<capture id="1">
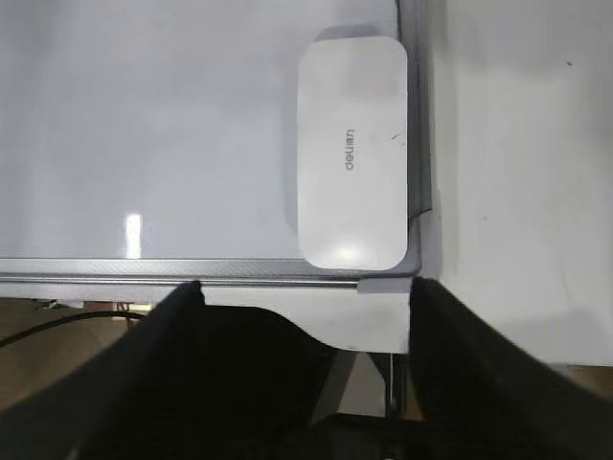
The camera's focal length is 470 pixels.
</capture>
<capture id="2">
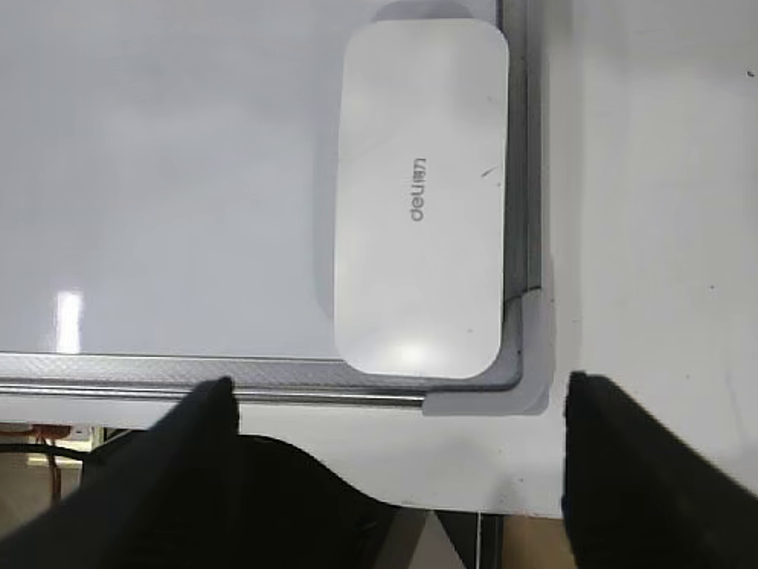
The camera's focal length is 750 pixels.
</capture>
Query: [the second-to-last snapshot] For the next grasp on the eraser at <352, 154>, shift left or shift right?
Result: right
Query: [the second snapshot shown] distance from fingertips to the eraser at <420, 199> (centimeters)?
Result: 14.9
